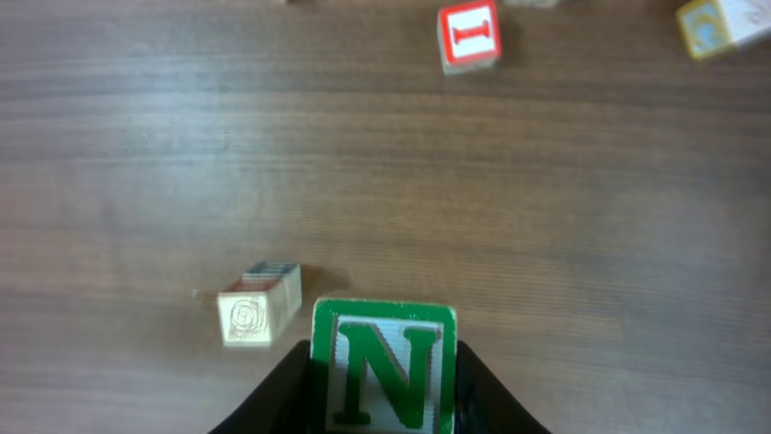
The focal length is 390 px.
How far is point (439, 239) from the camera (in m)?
0.27
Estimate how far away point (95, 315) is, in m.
0.30
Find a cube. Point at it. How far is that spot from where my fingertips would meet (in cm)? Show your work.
Where the fingertips would meet: at (381, 359), depth ~ 9.5 cm
Cube: at (466, 25), depth ~ 21.8 cm
Forward = object depth - fingertip depth = 21.8 - 9.5 = 12.3 cm
Right of the fingertips ~ 4.8 cm
Down from the fingertips ~ -14.1 cm
Total distance = sqrt(forward**2 + right**2 + down**2) = sqrt(12.3**2 + 4.8**2 + (-14.1)**2) = 19.3 cm
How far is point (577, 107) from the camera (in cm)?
24.6
